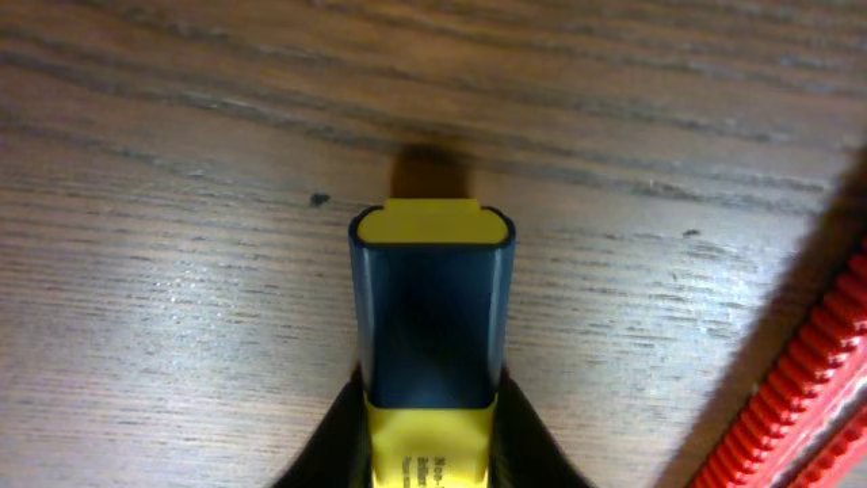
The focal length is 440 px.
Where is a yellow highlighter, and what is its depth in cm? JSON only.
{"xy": [431, 298], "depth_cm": 6.4}
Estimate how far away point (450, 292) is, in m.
0.063
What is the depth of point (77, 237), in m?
0.078
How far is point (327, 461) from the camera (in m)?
0.061
